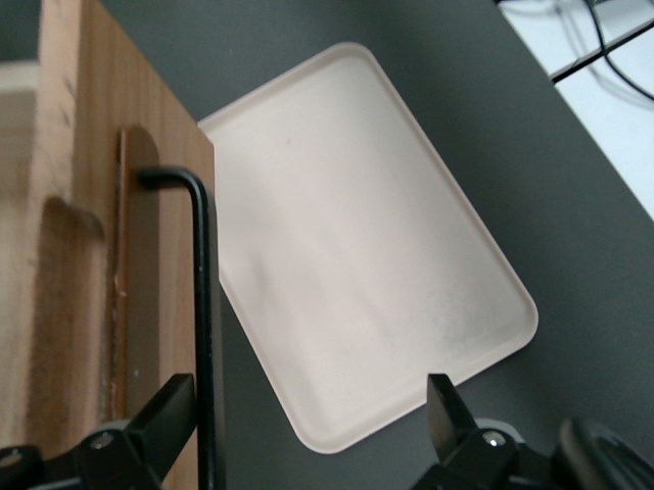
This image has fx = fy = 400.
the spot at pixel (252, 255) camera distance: 16.9 inches.
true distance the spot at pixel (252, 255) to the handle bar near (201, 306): 11.2 inches.
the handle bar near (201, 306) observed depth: 5.8 inches.
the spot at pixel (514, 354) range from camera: 15.4 inches.
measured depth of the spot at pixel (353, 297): 16.3 inches.
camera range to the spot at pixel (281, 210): 17.1 inches.
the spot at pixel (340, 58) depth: 18.0 inches.
